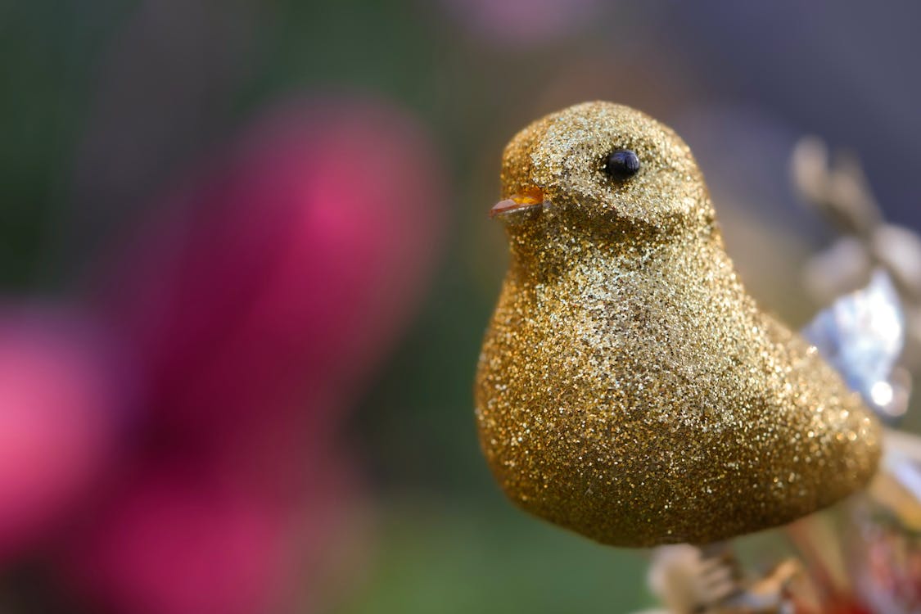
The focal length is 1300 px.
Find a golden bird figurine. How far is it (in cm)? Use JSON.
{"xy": [648, 353], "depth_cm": 10.1}
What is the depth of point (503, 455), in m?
0.106
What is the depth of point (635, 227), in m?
0.101
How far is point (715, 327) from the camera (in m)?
0.102
